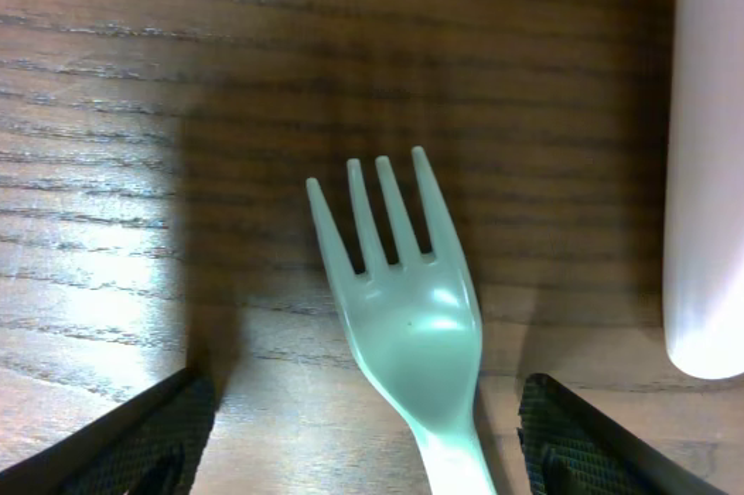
**Out of the pale plastic fork and the white plastic utensil located at (723,290), which is closer to the end effector?**
the pale plastic fork

